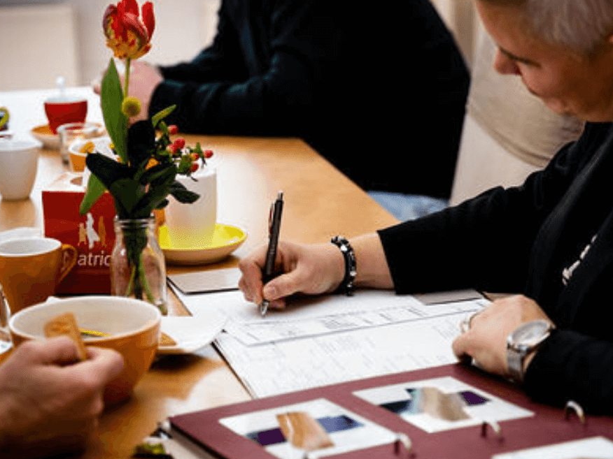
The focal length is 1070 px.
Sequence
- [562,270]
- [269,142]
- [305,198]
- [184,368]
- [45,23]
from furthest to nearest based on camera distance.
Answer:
[45,23], [269,142], [305,198], [562,270], [184,368]

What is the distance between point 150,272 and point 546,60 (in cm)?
47

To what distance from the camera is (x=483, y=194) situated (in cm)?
153

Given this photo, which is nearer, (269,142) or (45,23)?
(269,142)

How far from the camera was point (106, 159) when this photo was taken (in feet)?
3.68

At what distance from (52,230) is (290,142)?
998mm

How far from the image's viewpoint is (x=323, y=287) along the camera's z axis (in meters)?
1.30

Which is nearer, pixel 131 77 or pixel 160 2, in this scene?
pixel 131 77

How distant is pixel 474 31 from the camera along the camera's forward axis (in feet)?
12.1

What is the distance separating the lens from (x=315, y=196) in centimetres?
177

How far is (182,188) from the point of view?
1182mm

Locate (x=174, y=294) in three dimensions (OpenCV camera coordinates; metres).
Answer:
(-0.16, 0.08, 1.32)

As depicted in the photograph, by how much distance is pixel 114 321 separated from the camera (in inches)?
41.1

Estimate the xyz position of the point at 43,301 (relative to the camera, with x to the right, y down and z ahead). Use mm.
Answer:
(-305, 84, 1250)

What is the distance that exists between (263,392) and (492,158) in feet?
4.43

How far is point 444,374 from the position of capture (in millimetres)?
1002

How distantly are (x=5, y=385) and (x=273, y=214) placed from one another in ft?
1.66

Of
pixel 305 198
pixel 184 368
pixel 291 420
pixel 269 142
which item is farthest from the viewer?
pixel 269 142

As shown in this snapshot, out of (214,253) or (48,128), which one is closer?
(214,253)

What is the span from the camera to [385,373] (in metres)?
1.04

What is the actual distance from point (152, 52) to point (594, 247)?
350 cm

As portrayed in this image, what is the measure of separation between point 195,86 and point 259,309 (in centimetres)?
118

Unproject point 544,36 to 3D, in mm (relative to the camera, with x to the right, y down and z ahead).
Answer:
(231, -188, 1040)
